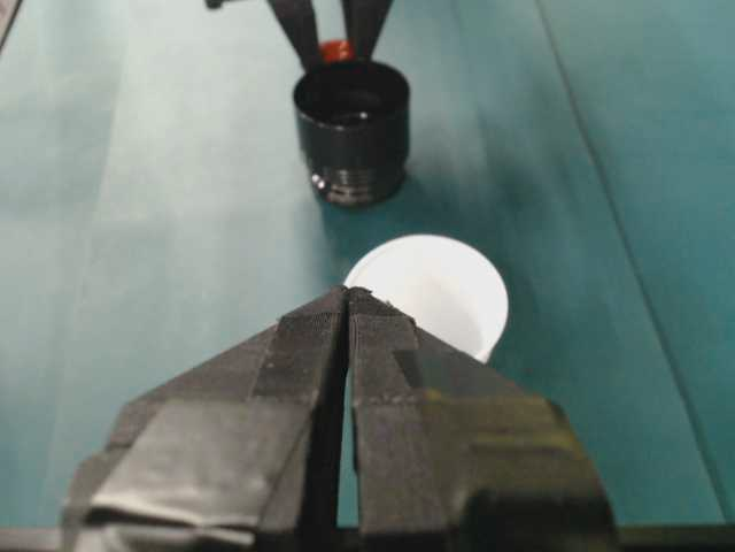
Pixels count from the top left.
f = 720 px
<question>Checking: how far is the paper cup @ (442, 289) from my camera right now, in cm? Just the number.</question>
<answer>36.6</answer>
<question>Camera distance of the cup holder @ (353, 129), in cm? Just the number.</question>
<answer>38.1</answer>
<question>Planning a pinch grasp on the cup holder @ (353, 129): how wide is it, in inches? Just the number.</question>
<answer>2.4</answer>
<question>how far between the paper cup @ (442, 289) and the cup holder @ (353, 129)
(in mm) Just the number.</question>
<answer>98</answer>
